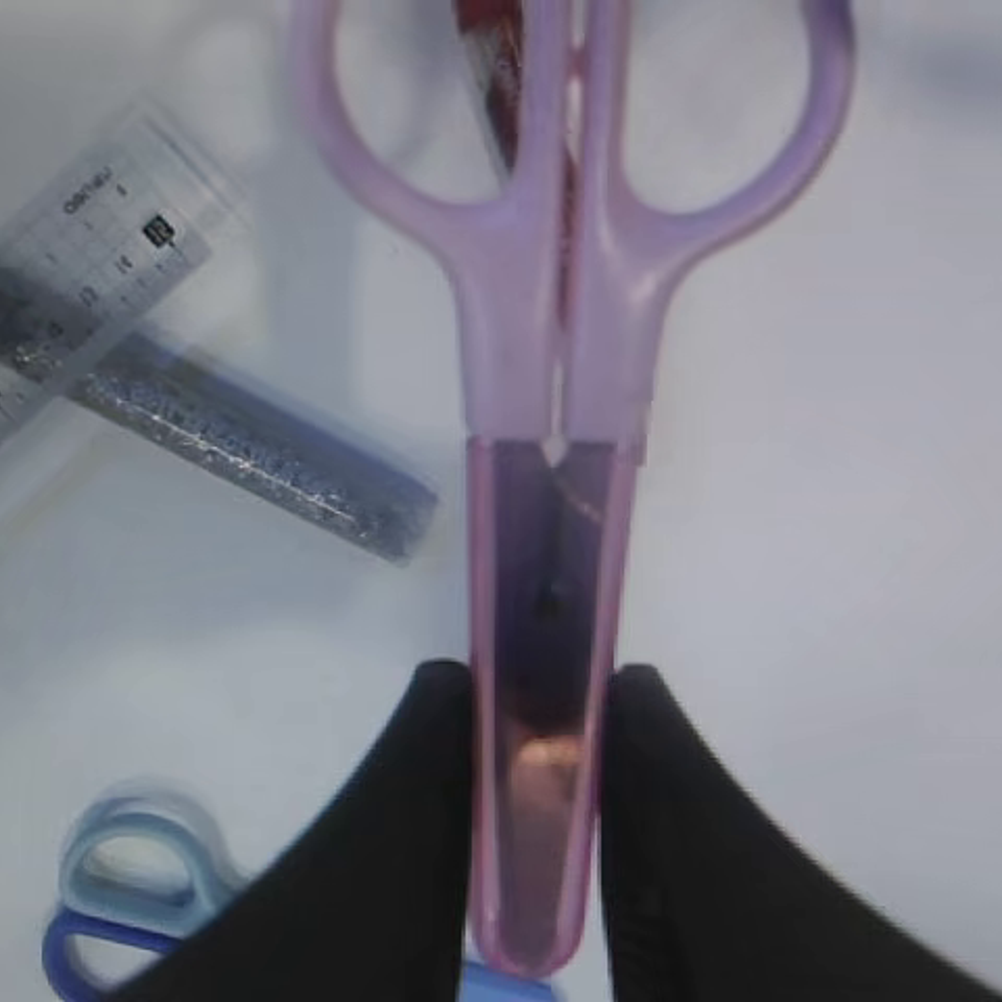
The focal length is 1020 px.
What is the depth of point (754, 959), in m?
0.065
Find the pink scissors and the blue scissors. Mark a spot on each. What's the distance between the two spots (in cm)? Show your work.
Pink scissors: at (556, 360), depth ≈ 10.7 cm
Blue scissors: at (107, 907), depth ≈ 23.9 cm
Offset across the image ≈ 15.0 cm
Depth offset = 23.9 - 10.7 = 13.2 cm
Total distance = √(offset across the image² + depth offset²) = √(15.0² + 13.2²) = 20.0 cm
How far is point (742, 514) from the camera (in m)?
0.237
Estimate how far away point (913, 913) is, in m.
0.251
